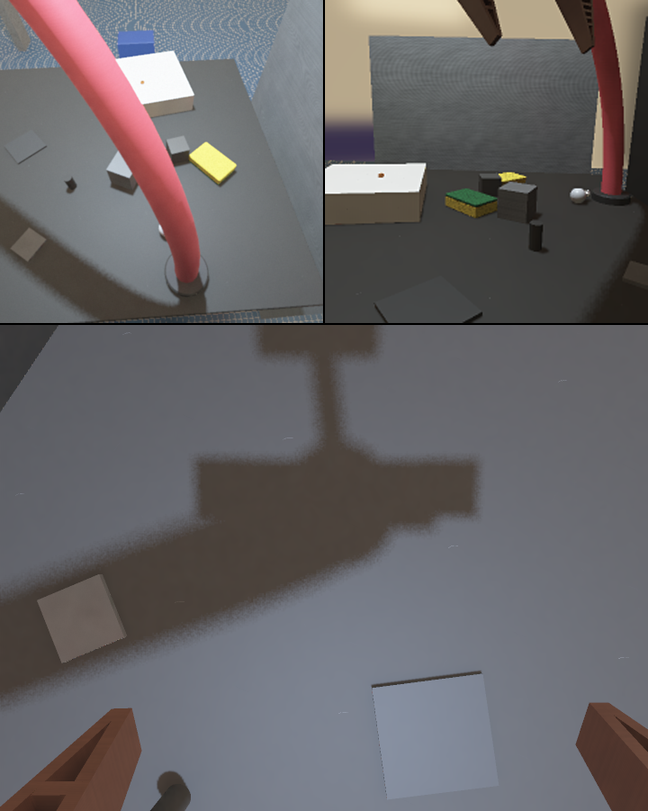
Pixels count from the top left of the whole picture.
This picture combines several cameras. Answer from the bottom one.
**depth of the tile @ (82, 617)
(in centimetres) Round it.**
It's roughly 38 centimetres from the lens.

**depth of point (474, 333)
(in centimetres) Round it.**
It's roughly 38 centimetres from the lens.

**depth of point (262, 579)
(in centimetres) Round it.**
It's roughly 38 centimetres from the lens.

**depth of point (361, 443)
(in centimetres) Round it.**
It's roughly 38 centimetres from the lens.

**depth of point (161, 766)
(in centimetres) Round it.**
It's roughly 38 centimetres from the lens.

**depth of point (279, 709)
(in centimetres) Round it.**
It's roughly 38 centimetres from the lens.

